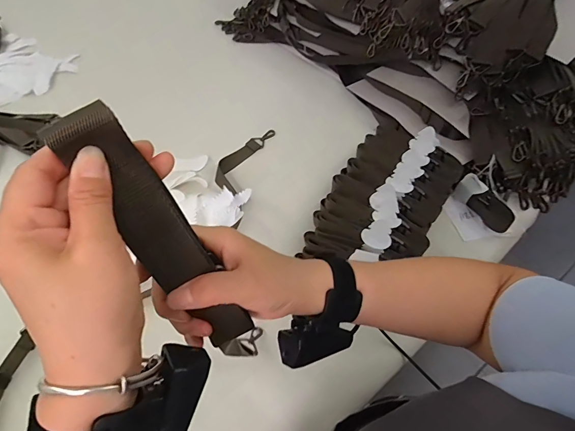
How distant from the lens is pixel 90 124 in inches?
7.58

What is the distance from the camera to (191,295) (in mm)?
245

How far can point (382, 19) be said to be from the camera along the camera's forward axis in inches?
33.94

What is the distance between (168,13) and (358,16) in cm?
77.5

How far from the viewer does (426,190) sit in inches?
27.02

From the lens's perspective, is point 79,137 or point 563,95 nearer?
point 79,137

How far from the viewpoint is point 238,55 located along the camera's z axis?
115.3cm

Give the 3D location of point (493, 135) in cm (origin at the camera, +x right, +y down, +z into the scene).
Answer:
(42.1, -16.3, 74.7)

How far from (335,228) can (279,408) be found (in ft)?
0.981

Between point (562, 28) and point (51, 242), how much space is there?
1.368 m

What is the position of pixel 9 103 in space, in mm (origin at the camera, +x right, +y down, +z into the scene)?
(-802, -323, 1058)

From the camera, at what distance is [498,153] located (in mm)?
745

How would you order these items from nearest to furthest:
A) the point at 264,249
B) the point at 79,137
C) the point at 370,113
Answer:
the point at 79,137 < the point at 264,249 < the point at 370,113

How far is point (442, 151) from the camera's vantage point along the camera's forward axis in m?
0.731

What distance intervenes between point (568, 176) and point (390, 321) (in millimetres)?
624

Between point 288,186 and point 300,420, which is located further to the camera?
point 288,186

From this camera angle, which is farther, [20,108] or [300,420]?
[20,108]

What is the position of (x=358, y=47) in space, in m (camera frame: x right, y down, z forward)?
(0.187, -0.445, 0.966)

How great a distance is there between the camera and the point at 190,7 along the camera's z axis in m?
1.328

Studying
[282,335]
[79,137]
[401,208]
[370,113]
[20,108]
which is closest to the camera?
[79,137]

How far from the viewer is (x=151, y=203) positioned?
0.227 meters

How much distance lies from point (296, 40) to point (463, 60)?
19.87 inches

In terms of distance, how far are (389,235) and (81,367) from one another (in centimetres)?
52.6
